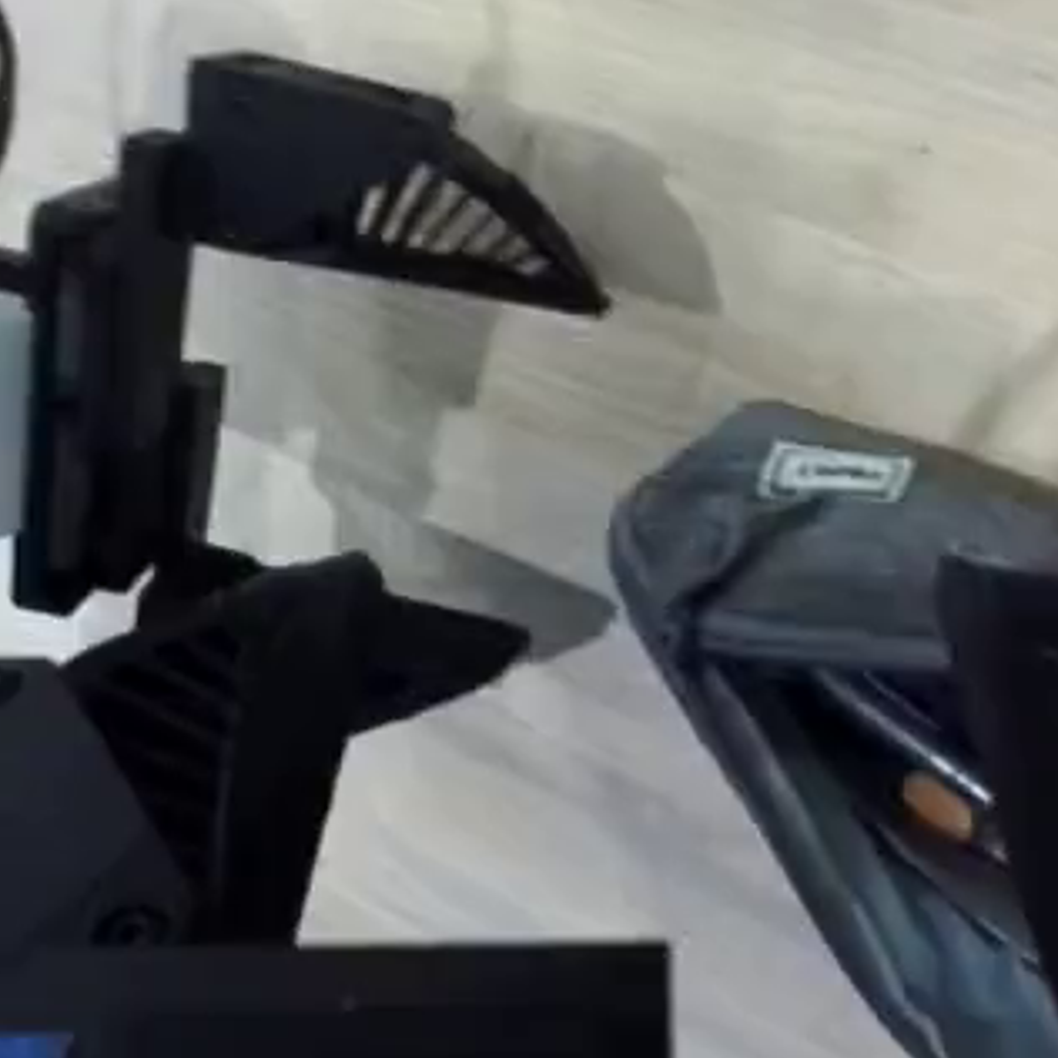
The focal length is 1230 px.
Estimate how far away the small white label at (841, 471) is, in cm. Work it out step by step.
True span ≈ 3.8 cm
Edges: (765, 469), (912, 474)
Span in pixels = sqrt((912 - 765)^2 + (474 - 469)^2) = 147 px
Distance = focal length * true span / span in pixels = 1230 * 3.8 / 147 = 31.8 cm
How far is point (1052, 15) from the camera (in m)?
0.325
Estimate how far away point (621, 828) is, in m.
0.400
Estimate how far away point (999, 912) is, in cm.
31.0
